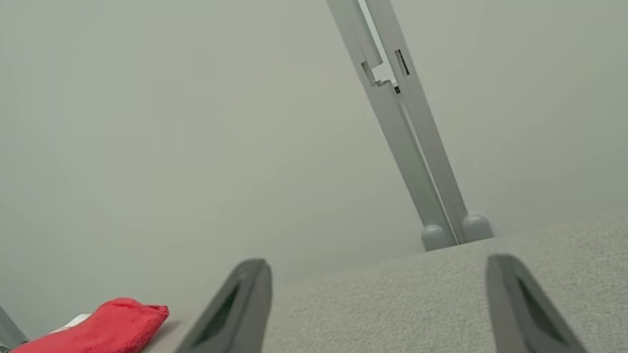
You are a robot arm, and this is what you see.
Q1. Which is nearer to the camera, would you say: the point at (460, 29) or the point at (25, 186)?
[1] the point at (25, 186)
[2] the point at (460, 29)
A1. [2]

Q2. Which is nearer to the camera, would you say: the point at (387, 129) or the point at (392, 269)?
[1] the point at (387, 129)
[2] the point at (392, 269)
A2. [2]

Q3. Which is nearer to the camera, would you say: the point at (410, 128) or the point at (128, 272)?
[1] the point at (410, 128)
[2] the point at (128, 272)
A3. [1]

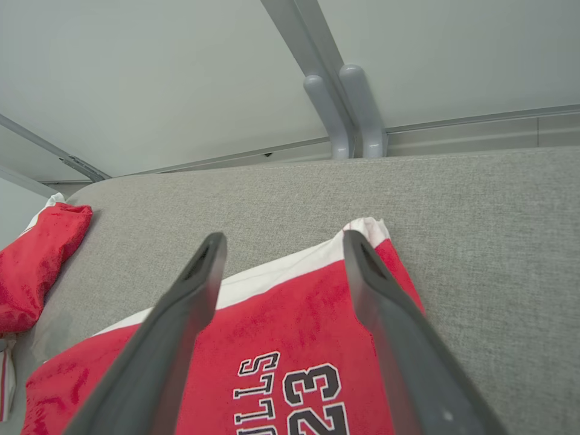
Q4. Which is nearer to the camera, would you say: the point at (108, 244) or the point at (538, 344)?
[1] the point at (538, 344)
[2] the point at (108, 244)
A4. [1]

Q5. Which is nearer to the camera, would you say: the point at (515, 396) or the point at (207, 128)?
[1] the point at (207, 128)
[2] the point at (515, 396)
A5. [2]

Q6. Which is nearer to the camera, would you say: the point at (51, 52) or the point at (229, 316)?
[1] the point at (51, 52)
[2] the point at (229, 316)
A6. [2]

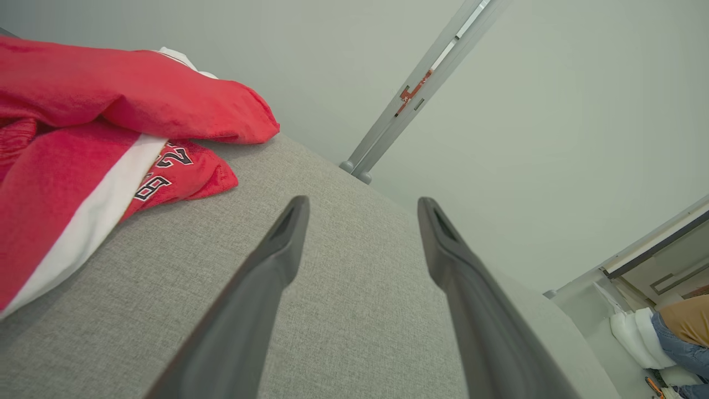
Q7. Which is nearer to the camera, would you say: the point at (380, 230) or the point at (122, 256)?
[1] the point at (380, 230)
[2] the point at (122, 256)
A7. [2]

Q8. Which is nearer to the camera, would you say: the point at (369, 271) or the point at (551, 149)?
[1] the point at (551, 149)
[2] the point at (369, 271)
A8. [2]

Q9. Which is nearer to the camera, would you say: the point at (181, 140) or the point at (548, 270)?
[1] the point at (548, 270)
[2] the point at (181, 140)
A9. [2]

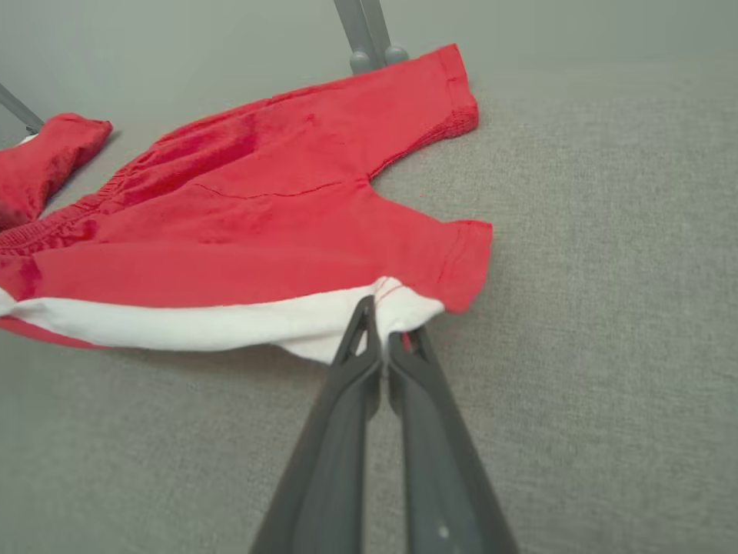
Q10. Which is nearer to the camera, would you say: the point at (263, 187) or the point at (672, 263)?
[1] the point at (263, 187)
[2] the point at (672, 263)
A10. [2]

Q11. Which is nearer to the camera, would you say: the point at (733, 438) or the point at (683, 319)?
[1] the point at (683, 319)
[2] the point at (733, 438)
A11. [2]

